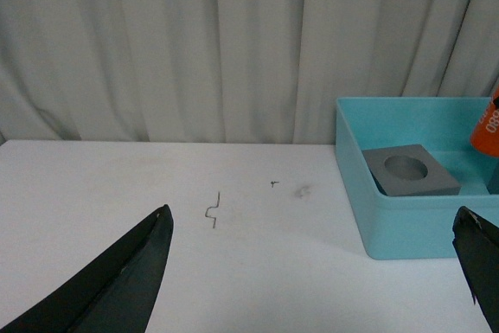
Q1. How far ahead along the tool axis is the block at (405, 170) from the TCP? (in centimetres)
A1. 27.1 cm

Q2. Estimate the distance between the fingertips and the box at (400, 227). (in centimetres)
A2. 30.0 cm

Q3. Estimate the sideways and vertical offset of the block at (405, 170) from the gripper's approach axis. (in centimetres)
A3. 15.3 cm right, 18.0 cm down

